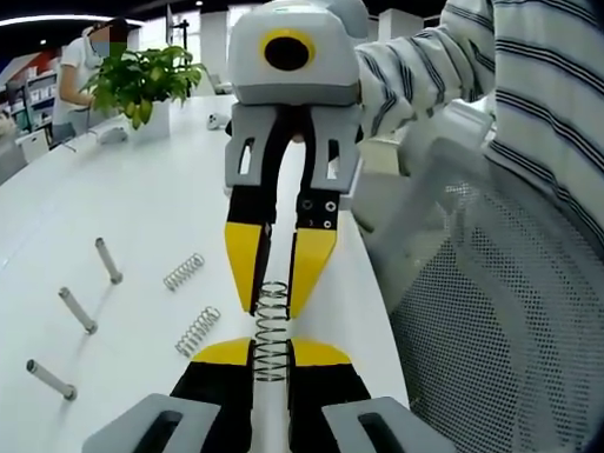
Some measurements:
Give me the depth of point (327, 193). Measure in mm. It's about 132 mm away.
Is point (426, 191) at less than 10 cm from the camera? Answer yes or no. no
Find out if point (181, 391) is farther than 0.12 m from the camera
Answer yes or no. no
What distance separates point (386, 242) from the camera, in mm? Depth: 309 mm.
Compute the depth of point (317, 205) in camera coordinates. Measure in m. I'd estimate 0.130 m.
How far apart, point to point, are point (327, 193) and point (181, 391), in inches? Somewhere around 4.4 in.
